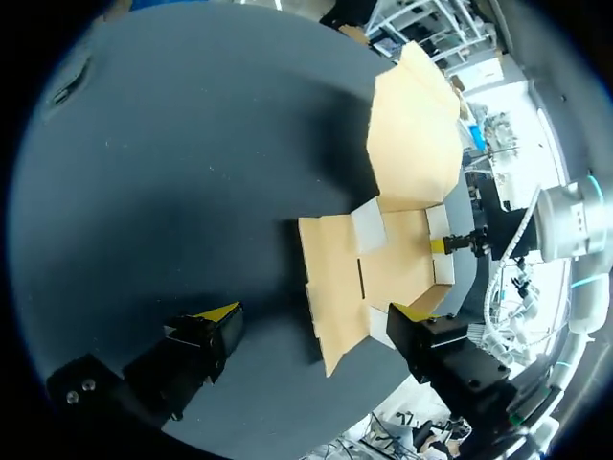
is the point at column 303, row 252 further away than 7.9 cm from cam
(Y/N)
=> Y.
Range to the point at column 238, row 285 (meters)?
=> 0.140 m.
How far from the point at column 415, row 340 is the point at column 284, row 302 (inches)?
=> 4.3 in.
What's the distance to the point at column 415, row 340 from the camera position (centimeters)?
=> 7.4 cm.
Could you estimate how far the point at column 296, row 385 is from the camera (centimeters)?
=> 15.4 cm.
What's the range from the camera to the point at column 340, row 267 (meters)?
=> 0.194 m.
